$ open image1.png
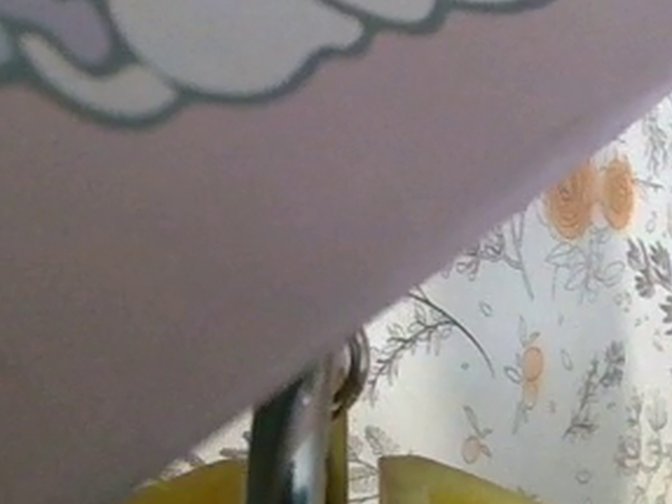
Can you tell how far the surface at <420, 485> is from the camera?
I'd estimate 8.6 cm.
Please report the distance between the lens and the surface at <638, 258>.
Depth: 37.1 cm.
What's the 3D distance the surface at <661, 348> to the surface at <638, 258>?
Approximately 4.4 cm.
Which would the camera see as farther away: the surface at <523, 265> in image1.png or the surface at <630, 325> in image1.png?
Looks like the surface at <630, 325> in image1.png.
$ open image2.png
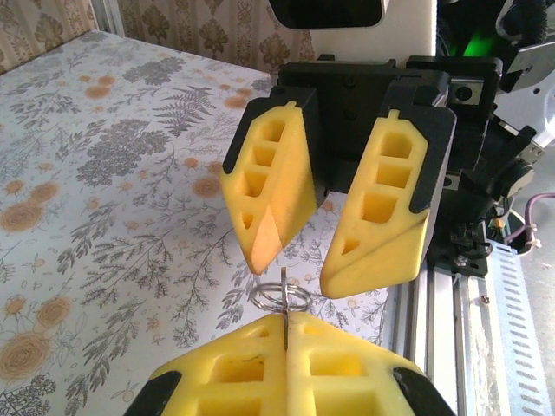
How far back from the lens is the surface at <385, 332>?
34.7 cm from the camera.
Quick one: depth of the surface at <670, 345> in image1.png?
It's roughly 39.8 cm from the lens.
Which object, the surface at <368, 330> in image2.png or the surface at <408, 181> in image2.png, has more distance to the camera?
The surface at <368, 330> in image2.png lies farther out.
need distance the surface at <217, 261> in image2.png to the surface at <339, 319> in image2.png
I get 14.7 cm.
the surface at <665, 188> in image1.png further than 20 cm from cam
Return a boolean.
true
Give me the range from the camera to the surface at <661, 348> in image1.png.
Estimated at 38.9 cm.
